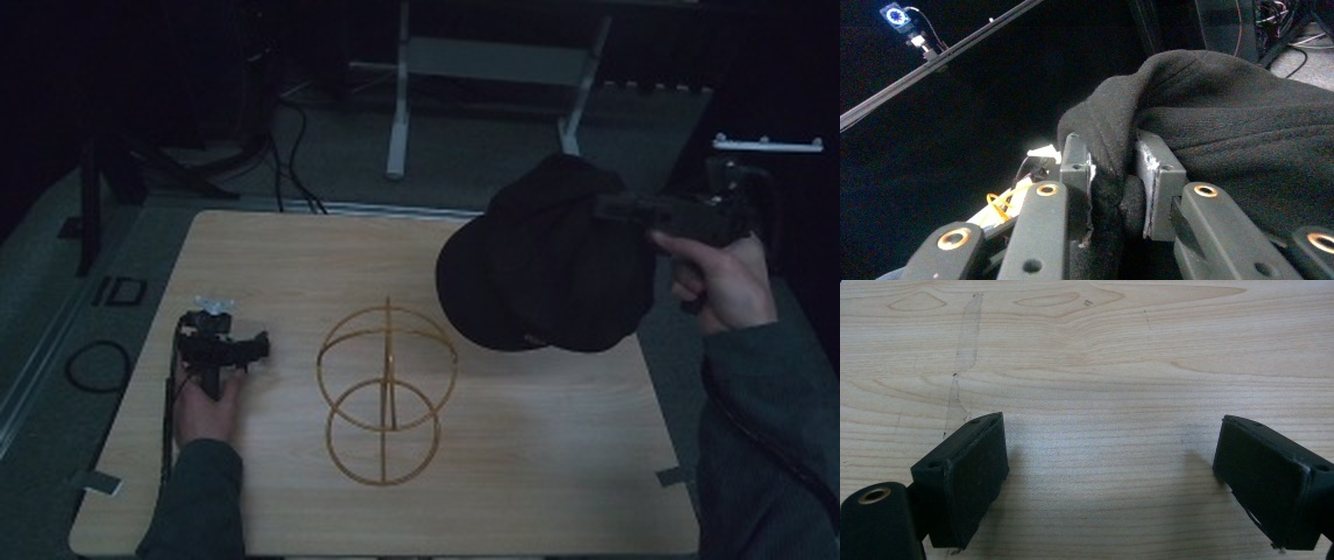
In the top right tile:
Q: What distance is the surface at column 1022, row 50 from the camera at, in metres?
A: 1.29 meters.
Q: At what distance from the camera does the surface at column 856, row 189 appear, in metres?
A: 1.16 meters.
Q: Can you see whether the surface at column 989, row 36 or the surface at column 1073, row 27 is farther from the camera?
A: The surface at column 1073, row 27.
